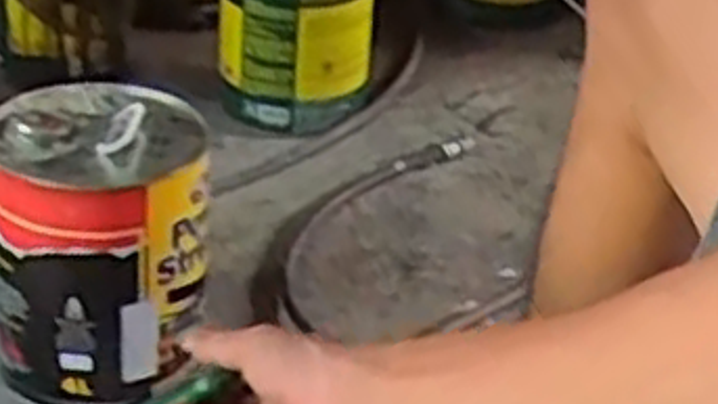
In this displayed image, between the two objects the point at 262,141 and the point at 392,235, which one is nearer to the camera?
the point at 392,235

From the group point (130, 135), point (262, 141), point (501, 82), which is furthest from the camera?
point (501, 82)

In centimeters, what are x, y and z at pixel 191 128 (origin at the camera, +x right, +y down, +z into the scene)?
(-12.9, -5.6, 101.0)

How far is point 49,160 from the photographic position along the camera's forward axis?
0.95 metres

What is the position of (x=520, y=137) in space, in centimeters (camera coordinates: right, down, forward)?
(18.4, -7.4, 149.8)

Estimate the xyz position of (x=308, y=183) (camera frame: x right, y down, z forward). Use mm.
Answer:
(-52, -20, 1356)

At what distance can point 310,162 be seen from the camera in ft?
4.59

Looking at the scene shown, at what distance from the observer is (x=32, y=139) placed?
3.143ft

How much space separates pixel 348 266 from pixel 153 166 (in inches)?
12.57

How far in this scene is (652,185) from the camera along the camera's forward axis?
2.119 feet

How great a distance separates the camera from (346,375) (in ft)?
1.91

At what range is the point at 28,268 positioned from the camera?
956mm

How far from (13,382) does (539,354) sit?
1.958 ft

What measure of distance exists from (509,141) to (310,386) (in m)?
0.92

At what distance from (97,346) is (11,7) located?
0.57 m

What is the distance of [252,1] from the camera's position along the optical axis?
4.520 ft

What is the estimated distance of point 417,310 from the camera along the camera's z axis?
1186 mm

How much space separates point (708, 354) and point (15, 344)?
25.56 inches

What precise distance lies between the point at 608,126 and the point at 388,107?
881 mm

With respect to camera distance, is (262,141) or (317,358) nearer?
(317,358)

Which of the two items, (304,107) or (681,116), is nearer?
(681,116)

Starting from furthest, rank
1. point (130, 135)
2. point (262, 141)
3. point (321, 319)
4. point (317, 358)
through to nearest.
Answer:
point (262, 141) > point (321, 319) > point (130, 135) > point (317, 358)

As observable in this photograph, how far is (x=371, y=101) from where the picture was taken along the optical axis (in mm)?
1515
